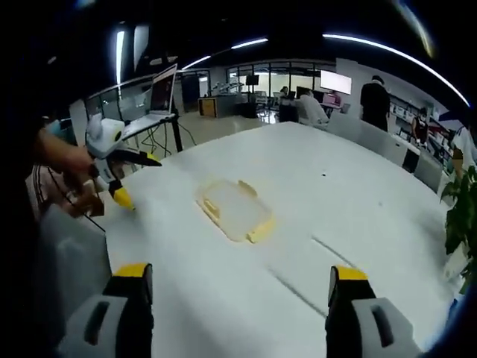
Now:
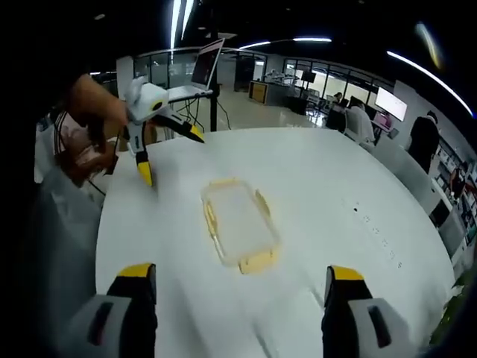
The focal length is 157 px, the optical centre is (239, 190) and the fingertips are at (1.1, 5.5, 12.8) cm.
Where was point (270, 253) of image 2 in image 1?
[269, 222]
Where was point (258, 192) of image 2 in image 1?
[241, 182]
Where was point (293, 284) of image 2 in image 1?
[297, 239]
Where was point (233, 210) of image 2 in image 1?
[226, 200]
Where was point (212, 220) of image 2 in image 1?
[213, 210]
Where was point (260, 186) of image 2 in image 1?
[241, 178]
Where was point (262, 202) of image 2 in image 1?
[247, 188]
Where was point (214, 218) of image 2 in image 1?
[215, 207]
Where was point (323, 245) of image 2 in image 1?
[309, 206]
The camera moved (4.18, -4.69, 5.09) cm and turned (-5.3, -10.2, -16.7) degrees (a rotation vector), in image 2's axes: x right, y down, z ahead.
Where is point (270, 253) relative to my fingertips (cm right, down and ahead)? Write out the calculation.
In image 1: (269, 222)
Lens distortion: too large to triangulate
Estimated depth ≈ 23.8 cm
Right of the camera ≈ 5.1 cm
Down from the camera ≈ 10.3 cm
From the fingertips = (right, down, depth) − fingertips = (5.1, 10.3, 23.8) − (1.1, 5.5, 12.8) = (4.0, 4.8, 11.0) cm
Between the fingers? no
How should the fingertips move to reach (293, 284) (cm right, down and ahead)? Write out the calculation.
In image 1: (297, 239)
Lens distortion: too large to triangulate
Estimated depth ≈ 20.0 cm
Right of the camera ≈ 8.3 cm
Down from the camera ≈ 14.4 cm
From the fingertips = (right, down, depth) − fingertips = (8.3, 14.4, 20.0) − (1.1, 5.5, 12.8) = (7.2, 8.9, 7.2) cm
Between the fingers? no
